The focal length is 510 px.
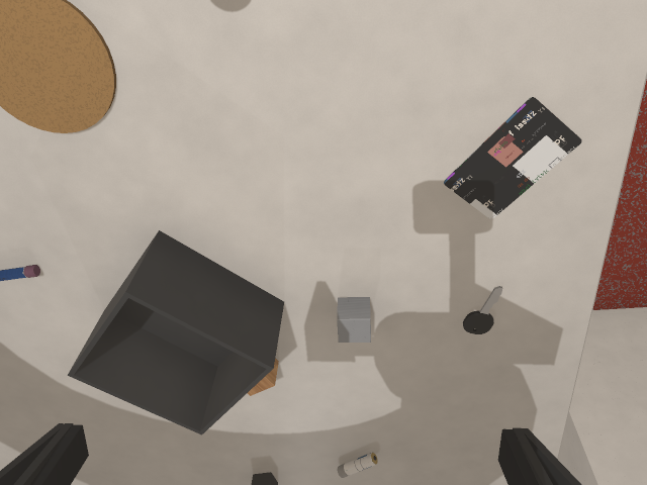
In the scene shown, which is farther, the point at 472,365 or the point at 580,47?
the point at 472,365

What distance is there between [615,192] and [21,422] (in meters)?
0.661

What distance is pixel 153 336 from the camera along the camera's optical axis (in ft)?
1.631

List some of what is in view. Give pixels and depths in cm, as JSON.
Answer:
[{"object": "bin", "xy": [171, 352], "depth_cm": 49.9}, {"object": "battery", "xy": [357, 465], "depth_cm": 60.0}, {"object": "card", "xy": [513, 159], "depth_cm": 37.6}, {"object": "key", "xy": [483, 315], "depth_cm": 46.4}, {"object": "cube", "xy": [354, 319], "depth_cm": 43.9}, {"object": "coaster", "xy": [54, 66], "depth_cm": 34.9}]

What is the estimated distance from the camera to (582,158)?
0.373 m

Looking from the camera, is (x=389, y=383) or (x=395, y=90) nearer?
(x=395, y=90)

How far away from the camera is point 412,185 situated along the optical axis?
0.393m

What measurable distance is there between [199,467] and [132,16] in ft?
1.728

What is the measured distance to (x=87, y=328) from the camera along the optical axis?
1.653 ft

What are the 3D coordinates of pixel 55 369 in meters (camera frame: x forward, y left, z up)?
(0.542, 0.283, -0.134)

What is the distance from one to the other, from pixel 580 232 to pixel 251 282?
0.910 feet

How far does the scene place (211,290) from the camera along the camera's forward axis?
1.383 ft

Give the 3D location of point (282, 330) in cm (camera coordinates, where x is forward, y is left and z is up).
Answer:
(49.2, 3.9, -8.5)

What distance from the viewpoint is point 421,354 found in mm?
502

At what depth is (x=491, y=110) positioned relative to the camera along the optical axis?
35.6 cm

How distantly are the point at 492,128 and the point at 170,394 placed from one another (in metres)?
0.355

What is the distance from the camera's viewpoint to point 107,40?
34.1cm

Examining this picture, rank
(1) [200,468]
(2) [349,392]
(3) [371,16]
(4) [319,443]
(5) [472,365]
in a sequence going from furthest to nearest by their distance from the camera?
(1) [200,468]
(4) [319,443]
(2) [349,392]
(5) [472,365]
(3) [371,16]
